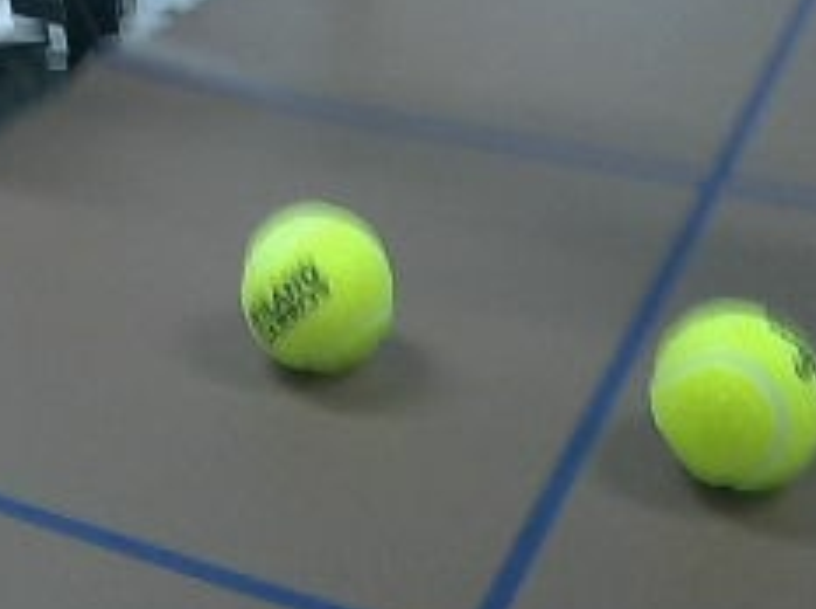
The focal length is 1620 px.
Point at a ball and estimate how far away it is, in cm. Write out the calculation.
Location: (320, 271)
Endpoints: (318, 201), (318, 372)
Apparent span = 372 - 201 = 171 px
Real span ≈ 7.7 cm
Depth = focal length × real span / apparent span = 1620 × 7.7 / 171 = 72.9 cm
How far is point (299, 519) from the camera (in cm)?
64.0
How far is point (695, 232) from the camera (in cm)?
83.9
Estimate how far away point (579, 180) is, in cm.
89.3
